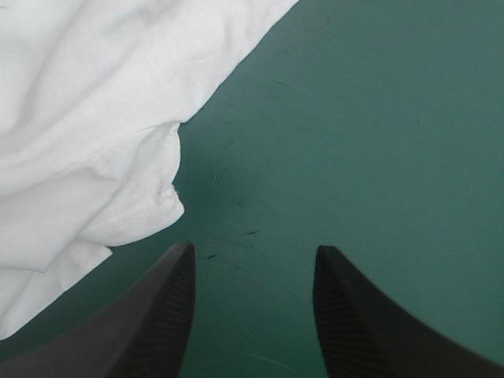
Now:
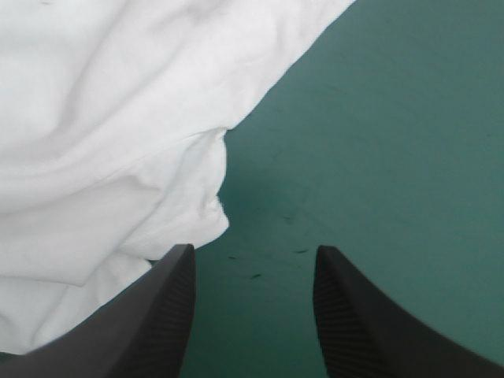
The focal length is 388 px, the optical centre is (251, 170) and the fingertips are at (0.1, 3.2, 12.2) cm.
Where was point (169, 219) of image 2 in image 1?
[126, 207]
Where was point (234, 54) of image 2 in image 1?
[185, 53]
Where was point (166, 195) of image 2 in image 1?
[123, 185]
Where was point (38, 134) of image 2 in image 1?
[1, 130]
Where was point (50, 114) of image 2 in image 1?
[9, 112]
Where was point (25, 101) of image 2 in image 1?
out of view
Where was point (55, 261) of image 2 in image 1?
[17, 250]
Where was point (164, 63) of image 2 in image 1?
[119, 62]
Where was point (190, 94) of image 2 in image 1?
[144, 91]
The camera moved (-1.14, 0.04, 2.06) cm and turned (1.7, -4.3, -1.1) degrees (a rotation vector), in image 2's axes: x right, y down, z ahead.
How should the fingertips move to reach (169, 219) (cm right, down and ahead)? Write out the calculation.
Match in image 1: (126, 207)
Lens distortion: small, but there's too little parallax to triangulate reliably
Depth ≈ 22.8 cm
Right of the camera = (x − centre x) × depth / focal length = (169 − 251) × 22.8 / 388 = -4.8 cm
Down from the camera = (y − centre y) × depth / focal length = (219 − 170) × 22.8 / 388 = 2.9 cm
From the fingertips = (right, down, depth) − fingertips = (-4.8, 2.9, 22.8) − (0.1, 3.2, 12.2) = (-4.9, -0.3, 10.6) cm
Would the fingertips close on that exact spot? no
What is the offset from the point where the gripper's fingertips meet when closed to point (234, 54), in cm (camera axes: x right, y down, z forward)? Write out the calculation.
Match in image 1: (185, 53)
Lens distortion: small
With the camera's turn undone = (185, 53) rotated by (-1.7, 4.3, 1.1) degrees = (217, 66)
Disparity in x = 217 − 234 = -17 px
Pixels from centre = 217 − 251 = -34 px
Depth = (focal length × move right − pixels from centre × move ahead) / disparity = (388 × (-1.14) − (-34) × 2.06) / (-17) = (-442.32 − (-70.04)) / (-17) = -372.28 / (-17) = 21.9 cm
Right of the camera = (x − centre x) × depth / focal length = (234 − 251) × 21.9 / 388 = -1.0 cm
Down from the camera = (y − centre y) × depth / focal length = (54 − 170) × 21.9 / 388 = -6.5 cm
From the fingertips = (right, down, depth) − fingertips = (-1.0, -6.5, 21.9) − (0.1, 3.2, 12.2) = (-1.1, -9.7, 9.7) cm
Would the fingertips close on that exact spot? no
